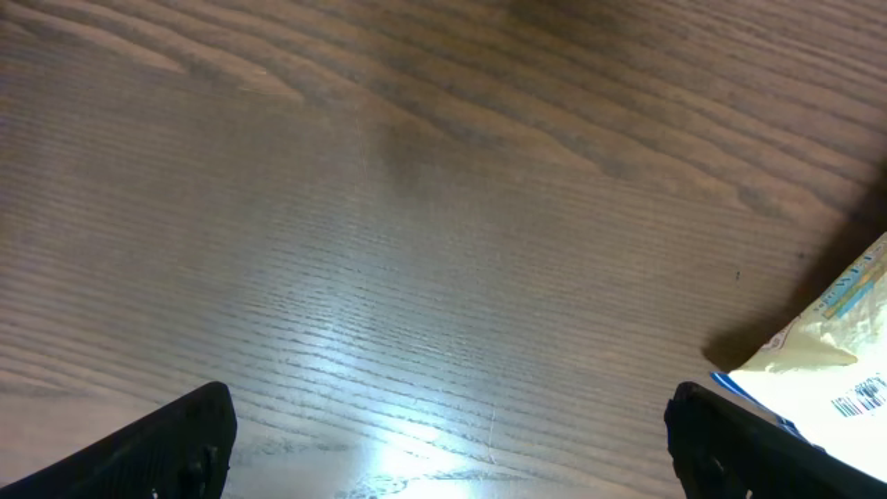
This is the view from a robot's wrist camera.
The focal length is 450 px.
the snack bag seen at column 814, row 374 z distance from camera = 26.3cm.
the snack bag left-right relation to gripper = Right.
